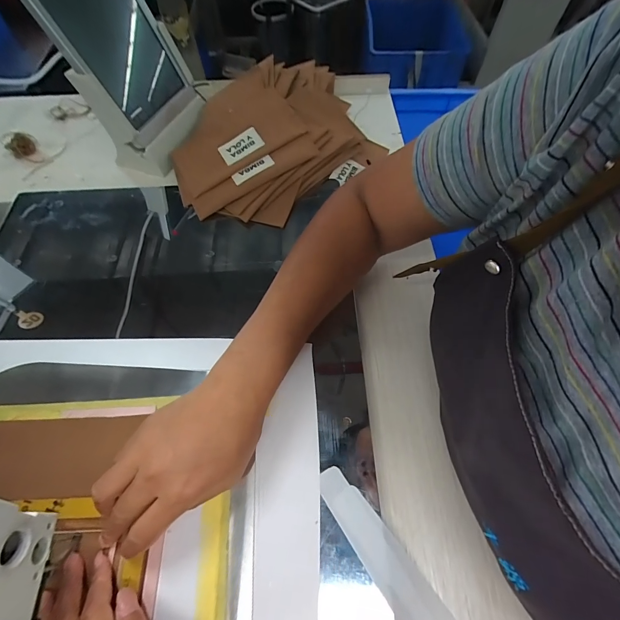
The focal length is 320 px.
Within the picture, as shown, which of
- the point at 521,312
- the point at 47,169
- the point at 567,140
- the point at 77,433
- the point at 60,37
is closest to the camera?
the point at 567,140

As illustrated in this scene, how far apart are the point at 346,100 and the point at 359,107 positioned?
2.8 centimetres

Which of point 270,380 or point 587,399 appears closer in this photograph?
point 587,399

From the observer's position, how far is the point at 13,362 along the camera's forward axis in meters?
0.34

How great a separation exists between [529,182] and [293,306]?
18.8 cm

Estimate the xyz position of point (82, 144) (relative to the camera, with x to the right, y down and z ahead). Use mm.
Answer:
(-381, -277, 540)

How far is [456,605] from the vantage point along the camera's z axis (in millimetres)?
254

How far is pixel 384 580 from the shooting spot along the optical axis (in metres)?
0.25

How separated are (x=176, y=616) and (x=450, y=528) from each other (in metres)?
0.23

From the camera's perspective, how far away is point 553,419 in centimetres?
19.1

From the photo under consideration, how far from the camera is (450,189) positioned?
25.4 cm

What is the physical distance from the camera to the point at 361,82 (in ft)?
1.94

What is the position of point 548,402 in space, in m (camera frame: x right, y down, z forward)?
(0.143, 0.056, 0.194)

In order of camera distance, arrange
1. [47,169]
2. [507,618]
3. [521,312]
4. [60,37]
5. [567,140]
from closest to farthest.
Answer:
[567,140], [521,312], [507,618], [60,37], [47,169]

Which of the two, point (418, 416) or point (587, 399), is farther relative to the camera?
point (418, 416)

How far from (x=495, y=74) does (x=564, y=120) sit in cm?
225.3

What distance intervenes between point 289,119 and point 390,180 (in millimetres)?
228

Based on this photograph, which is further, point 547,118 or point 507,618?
point 507,618

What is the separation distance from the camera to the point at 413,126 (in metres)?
0.72

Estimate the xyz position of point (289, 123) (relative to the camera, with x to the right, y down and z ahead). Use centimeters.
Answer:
(-2.8, -25.5, 43.9)

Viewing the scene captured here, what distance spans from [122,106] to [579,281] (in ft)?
1.82

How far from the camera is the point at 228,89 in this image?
0.49 metres

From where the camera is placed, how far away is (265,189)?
421mm
